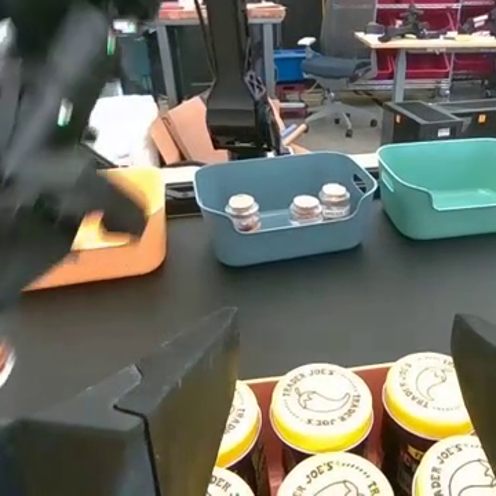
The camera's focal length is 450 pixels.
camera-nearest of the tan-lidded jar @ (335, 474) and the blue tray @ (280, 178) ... tan-lidded jar
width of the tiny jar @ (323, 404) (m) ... 0.048
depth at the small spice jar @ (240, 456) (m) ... 0.200
